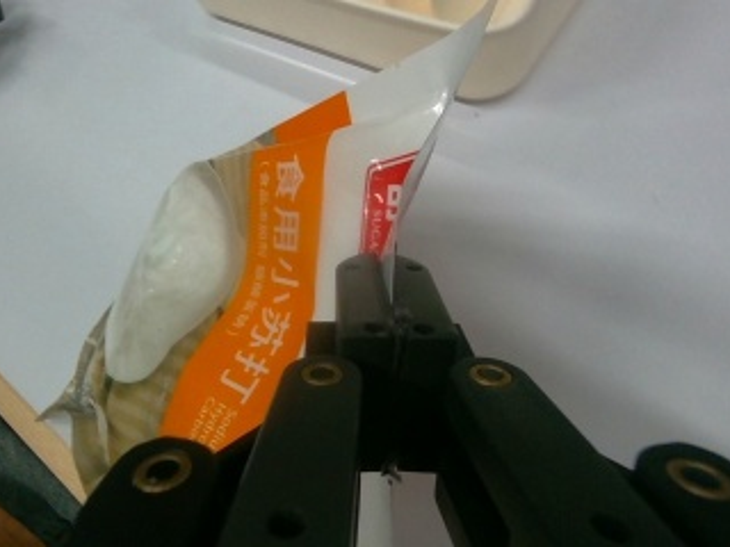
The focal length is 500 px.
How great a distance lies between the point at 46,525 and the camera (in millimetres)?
274

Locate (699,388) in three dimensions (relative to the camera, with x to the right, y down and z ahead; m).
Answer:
(0.114, 0.040, 0.178)

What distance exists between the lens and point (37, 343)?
0.237 metres

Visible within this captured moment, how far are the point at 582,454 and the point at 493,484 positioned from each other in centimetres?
1.1

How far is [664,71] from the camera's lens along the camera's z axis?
0.230 meters

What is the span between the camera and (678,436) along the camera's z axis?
0.174m

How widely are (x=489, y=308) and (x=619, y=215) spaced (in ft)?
0.214

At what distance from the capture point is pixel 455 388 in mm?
72

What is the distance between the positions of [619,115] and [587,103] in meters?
0.014

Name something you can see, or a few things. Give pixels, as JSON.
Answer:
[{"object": "pouch", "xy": [222, 297]}]

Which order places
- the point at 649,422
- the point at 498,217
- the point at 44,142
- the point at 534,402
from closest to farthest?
the point at 534,402 → the point at 649,422 → the point at 498,217 → the point at 44,142

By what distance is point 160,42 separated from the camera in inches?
12.48

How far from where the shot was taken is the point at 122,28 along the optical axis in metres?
0.334

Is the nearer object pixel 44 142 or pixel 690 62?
pixel 690 62

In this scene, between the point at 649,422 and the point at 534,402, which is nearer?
the point at 534,402

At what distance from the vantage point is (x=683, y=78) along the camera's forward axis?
0.227 meters

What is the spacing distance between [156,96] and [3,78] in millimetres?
142

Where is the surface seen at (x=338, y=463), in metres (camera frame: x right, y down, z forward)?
(-0.003, 0.021, 0.056)
